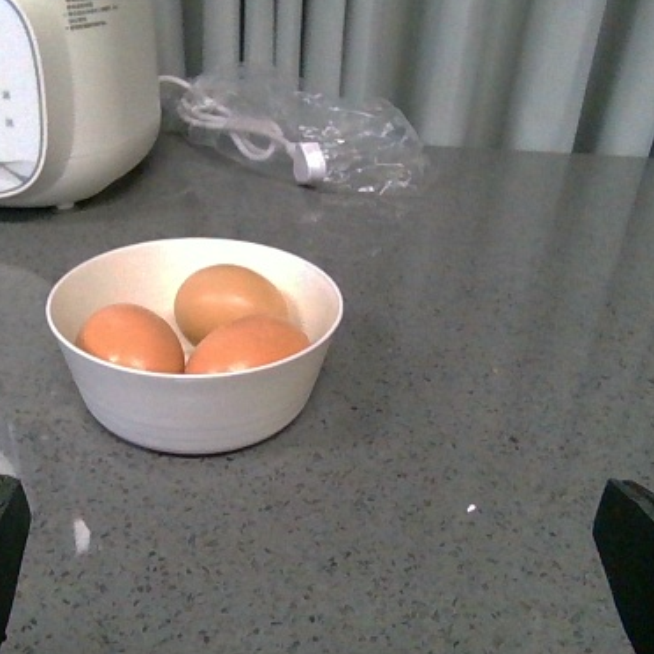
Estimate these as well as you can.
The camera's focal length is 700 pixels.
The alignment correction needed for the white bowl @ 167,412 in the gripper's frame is 35 mm to the left and 78 mm down.
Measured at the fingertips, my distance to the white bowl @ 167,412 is 155 mm.
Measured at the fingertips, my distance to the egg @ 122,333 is 183 mm.
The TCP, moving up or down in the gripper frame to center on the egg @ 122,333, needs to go 64 mm down.
